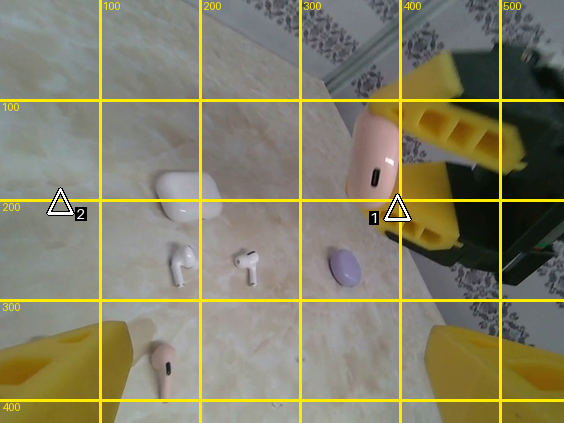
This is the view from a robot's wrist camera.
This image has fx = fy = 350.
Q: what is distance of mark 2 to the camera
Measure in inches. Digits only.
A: 8.9
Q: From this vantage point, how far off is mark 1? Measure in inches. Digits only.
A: 7.1
